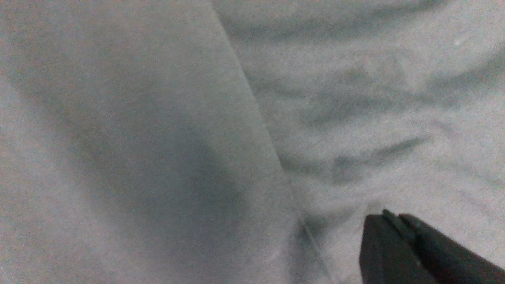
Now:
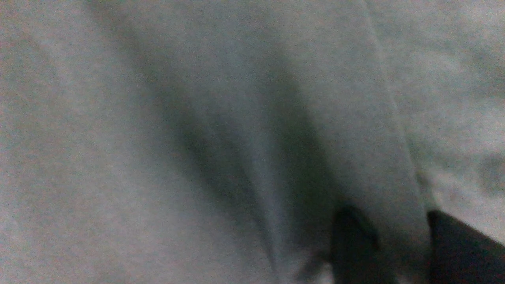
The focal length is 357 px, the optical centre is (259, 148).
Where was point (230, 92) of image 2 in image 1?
[167, 141]
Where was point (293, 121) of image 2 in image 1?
[214, 154]
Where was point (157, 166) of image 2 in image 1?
[122, 200]
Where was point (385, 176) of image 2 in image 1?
[280, 180]
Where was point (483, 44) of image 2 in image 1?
[326, 86]
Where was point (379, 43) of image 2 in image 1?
[261, 95]
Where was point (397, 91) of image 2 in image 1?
[278, 124]
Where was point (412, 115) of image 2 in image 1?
[291, 138]
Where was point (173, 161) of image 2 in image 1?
[134, 195]
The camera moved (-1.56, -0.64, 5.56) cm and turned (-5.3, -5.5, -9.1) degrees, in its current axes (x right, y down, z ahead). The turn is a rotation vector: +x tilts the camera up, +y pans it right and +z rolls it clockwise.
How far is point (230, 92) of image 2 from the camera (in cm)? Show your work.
Match in image 1: (167, 141)
Lens distortion: small
Without the rotation = (167, 141) rotated by (5.3, 5.5, 9.1) degrees = (207, 97)
Disparity in x = 207 - 230 = -23 px
Pixels from centre = 207 - 259 = -52 px
Depth = (focal length × move right - pixels from centre × move ahead) / disparity = (357 × (-1.56) - (-52) × 5.56) / (-23) = (-556.92 - (-289.12)) / (-23) = -267.8 / (-23) = 11.6 cm
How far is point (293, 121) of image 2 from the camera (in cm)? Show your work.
Match in image 1: (214, 154)
Lens distortion: small
Without the rotation = (214, 154) rotated by (5.3, 5.5, 9.1) degrees = (251, 117)
Disparity in x = 251 - 293 = -42 px
Pixels from centre = 251 - 259 = -8 px
Depth = (focal length × move right - pixels from centre × move ahead) / disparity = (357 × (-1.56) - (-8) × 5.56) / (-42) = (-556.92 - (-44.48)) / (-42) = -512.44 / (-42) = 12.2 cm
